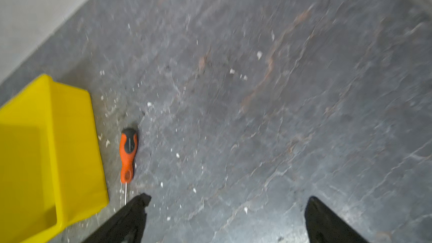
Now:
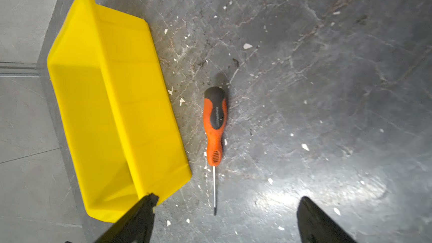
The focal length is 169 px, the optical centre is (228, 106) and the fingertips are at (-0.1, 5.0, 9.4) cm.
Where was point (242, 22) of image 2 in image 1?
[147, 91]
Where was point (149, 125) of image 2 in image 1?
[77, 158]
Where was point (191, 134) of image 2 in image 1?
[112, 166]
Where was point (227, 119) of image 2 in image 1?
[137, 148]
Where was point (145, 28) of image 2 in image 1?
[87, 96]
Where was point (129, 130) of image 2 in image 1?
[60, 158]
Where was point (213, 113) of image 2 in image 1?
[127, 142]
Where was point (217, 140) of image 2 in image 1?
[129, 162]
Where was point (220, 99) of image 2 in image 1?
[132, 133]
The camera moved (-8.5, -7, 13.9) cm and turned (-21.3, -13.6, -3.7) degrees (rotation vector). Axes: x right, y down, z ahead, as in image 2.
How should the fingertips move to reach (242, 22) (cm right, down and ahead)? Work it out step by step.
Match in image 1: (147, 91)
Lens distortion: small
Corrected for the turn = (147, 91) rotated by (21.3, 13.6, 3.7) degrees = (190, 22)
Disparity in x = 190 - 242 = -52 px
Pixels from centre = 190 - 228 = -38 px
Depth = (focal length · move right - pixels from centre · move ahead) / disparity = (169 · (-8.5) - (-38) · 13.9) / (-52) = (-1436.5 - (-528.2)) / (-52) = -908.3 / (-52) = 17.5 cm
Right of the camera ≈ 1.5 cm
Down from the camera ≈ -8.2 cm
Offset = (right, down, depth) - fingertips = (1.5, -8.2, 17.5) - (-0.1, 5.0, 9.4) = (1.6, -13.2, 8.1) cm
Between the fingers? no
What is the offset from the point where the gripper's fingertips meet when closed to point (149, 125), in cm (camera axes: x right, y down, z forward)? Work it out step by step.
Match in image 1: (77, 158)
Lens distortion: small, but non-square pixels can throw off triangulation
Depth by eye ≈ 19.6 cm
Right of the camera = (x - centre x) · depth / focal length = (149 - 228) · 19.6 / 169 = -9.2 cm
Down from the camera = (y - centre y) · depth / focal length = (125 - 106) · 19.6 / 169 = 2.2 cm
Offset = (right, down, depth) - fingertips = (-9.2, 2.2, 19.6) - (-0.1, 5.0, 9.4) = (-9.1, -2.8, 10.2) cm
Between the fingers? no
